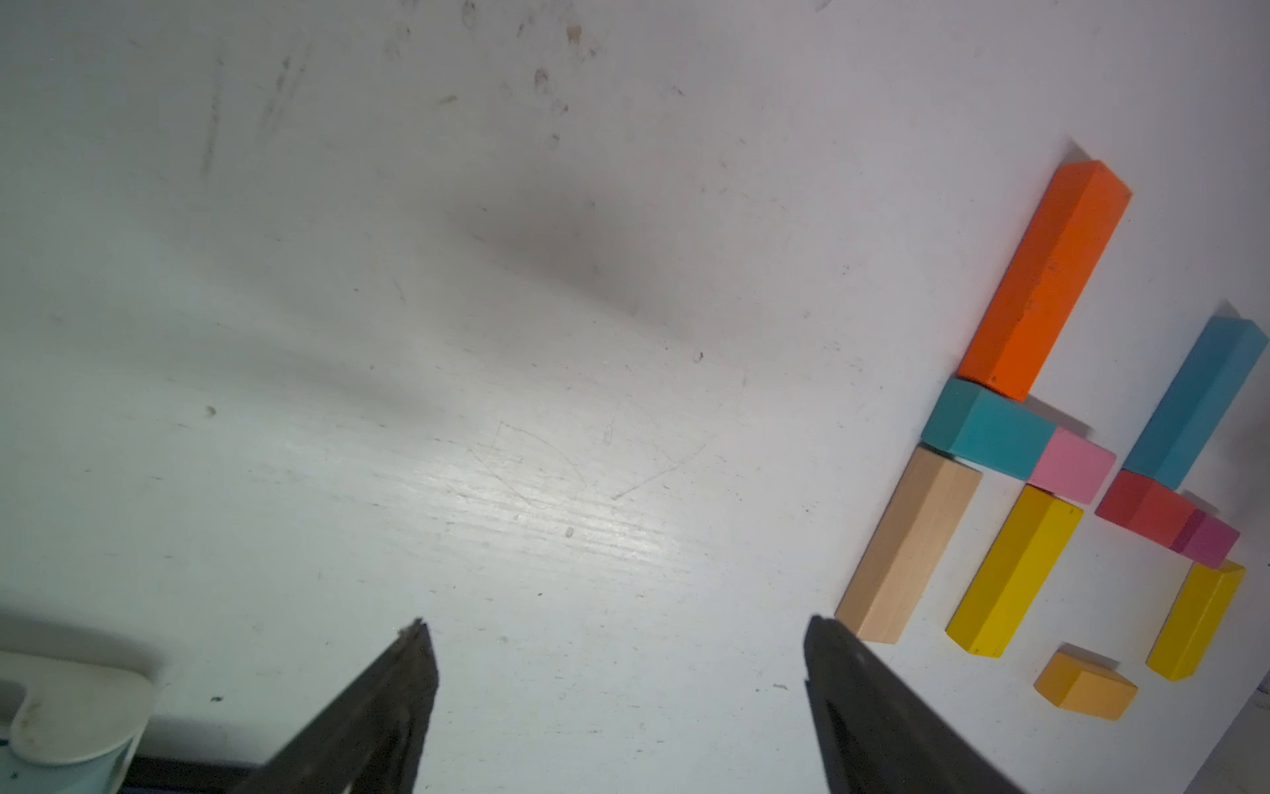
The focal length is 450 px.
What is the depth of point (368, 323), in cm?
12.7
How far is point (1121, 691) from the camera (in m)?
0.300
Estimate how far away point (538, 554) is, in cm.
16.2
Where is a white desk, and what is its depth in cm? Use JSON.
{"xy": [550, 345], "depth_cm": 14.2}
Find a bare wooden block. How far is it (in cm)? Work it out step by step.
Pixel: (906, 542)
Edges: (874, 532), (938, 563)
Apparent size = sqrt((938 - 874)^2 + (563 - 532)^2) = 71 px
Actual size: about 3.3 cm
Depth = focal length * actual size / apparent size = 450 * 3.3 / 71 = 20.9 cm
